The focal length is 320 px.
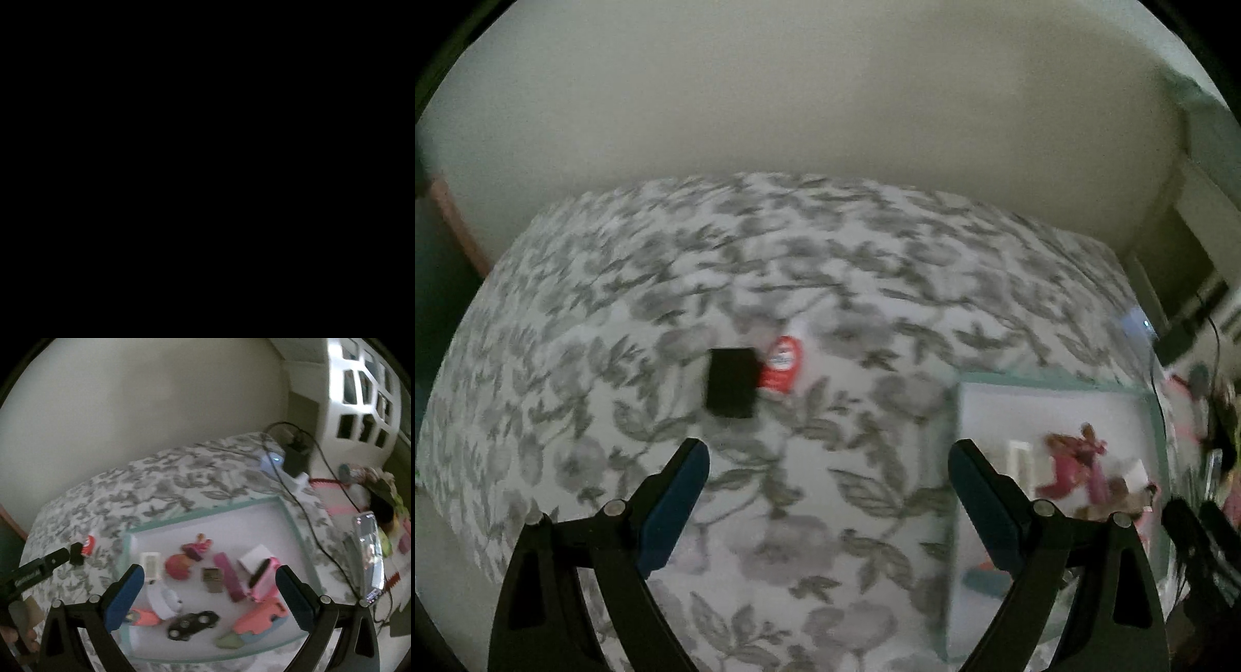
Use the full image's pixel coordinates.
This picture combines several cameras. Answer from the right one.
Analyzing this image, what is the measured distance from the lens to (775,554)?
0.642 ft

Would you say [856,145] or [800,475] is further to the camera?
[856,145]

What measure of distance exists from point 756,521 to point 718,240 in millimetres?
315

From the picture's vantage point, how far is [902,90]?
1.072 feet

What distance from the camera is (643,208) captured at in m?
0.412

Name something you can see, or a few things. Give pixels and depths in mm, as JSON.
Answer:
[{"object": "small black block", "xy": [731, 382], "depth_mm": 237}, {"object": "little red can", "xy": [783, 364], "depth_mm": 254}]

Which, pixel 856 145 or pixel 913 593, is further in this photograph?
pixel 856 145

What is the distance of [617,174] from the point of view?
464 millimetres

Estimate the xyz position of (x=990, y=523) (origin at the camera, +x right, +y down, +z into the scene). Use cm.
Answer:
(4.9, 5.0, 7.6)

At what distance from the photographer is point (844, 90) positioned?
1.114 feet

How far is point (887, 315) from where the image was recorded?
0.292 meters

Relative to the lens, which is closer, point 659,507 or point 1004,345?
point 659,507

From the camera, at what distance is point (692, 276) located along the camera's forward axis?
0.314 metres

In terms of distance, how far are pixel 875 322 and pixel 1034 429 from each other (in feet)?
0.597

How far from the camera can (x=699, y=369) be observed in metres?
0.271

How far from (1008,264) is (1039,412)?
19.7 centimetres

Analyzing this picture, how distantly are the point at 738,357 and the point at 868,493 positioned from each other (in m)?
0.144

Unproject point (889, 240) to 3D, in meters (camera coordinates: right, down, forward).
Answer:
(0.073, -0.135, 0.355)
